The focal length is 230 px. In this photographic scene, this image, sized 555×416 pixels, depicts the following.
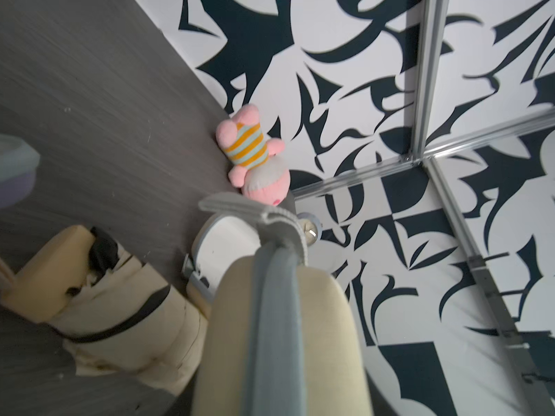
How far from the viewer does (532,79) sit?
545 millimetres

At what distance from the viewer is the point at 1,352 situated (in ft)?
0.456

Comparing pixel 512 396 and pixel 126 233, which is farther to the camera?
pixel 512 396

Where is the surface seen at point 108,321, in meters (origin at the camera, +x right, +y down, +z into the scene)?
(-0.110, 0.069, 0.153)

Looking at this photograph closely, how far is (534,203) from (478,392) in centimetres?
45.2

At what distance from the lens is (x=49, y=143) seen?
18.3 cm

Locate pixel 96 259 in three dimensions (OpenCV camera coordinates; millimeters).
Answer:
(-119, 32, 154)

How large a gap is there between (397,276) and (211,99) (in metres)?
0.650

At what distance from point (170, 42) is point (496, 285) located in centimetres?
83.6

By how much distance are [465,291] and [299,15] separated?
70.3cm

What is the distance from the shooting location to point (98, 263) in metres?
0.154

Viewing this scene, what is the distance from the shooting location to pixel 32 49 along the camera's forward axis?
0.186 m

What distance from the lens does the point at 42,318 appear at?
0.133 m

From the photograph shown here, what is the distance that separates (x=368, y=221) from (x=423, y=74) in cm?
41.5

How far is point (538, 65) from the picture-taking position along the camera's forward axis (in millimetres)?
512

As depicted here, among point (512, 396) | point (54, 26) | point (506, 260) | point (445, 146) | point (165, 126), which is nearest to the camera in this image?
point (54, 26)

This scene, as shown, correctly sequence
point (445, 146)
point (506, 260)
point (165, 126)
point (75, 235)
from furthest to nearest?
point (445, 146) → point (506, 260) → point (165, 126) → point (75, 235)

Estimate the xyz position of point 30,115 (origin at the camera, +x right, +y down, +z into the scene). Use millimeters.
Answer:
(-190, -67, 175)

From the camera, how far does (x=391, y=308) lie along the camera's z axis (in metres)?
0.657

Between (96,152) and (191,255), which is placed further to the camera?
(191,255)

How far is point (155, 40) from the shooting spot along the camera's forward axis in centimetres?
33.7

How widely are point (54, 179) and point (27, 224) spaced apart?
0.123ft

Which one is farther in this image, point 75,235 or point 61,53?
point 61,53
